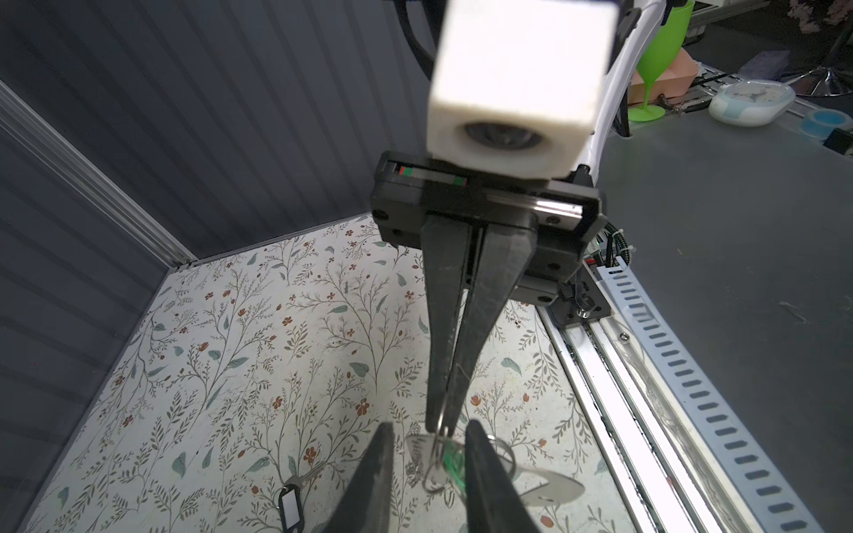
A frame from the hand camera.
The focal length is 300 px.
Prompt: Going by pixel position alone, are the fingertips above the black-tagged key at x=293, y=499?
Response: Yes.

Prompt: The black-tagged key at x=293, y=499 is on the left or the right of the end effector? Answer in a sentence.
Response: The lateral correction needed for the black-tagged key at x=293, y=499 is to the left.

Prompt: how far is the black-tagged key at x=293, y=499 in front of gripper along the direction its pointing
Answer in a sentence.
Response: In the pointing direction, the distance still to close between the jaws and the black-tagged key at x=293, y=499 is 12.8 cm.

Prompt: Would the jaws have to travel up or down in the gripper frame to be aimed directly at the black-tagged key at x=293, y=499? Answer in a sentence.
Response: In the gripper's frame, the vertical direction toward the black-tagged key at x=293, y=499 is down.

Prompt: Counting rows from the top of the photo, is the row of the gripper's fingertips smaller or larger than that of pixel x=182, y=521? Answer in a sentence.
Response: The row number is smaller for the gripper's fingertips.

